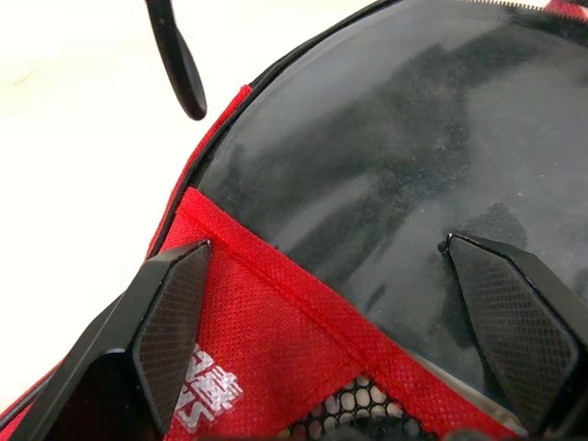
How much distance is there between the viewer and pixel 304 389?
0.086 metres

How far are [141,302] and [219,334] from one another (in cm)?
3.1

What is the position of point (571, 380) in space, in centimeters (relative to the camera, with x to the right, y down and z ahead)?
(4.7, 2.7, 6.0)

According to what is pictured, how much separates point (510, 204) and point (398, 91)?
2.06 inches

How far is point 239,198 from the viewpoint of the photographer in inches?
4.58

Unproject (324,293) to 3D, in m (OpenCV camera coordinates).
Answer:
(0.009, 0.019, 0.092)

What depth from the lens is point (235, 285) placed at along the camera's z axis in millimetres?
100

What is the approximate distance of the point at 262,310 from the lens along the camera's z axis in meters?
0.096

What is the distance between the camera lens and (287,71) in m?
0.137

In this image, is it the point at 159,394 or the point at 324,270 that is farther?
the point at 324,270

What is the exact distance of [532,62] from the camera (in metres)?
0.123

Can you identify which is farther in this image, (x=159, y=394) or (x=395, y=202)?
(x=395, y=202)

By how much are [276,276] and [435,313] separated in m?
0.043

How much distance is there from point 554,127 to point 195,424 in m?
0.136

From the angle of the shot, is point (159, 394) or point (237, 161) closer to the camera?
point (159, 394)

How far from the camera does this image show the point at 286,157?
0.119m

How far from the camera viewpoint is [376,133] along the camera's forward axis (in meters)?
0.120

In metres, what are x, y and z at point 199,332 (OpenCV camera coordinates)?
(-0.023, 0.029, 0.095)

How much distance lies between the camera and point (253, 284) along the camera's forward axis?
0.100m

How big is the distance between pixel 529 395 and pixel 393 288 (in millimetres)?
39

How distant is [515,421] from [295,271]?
2.38 inches
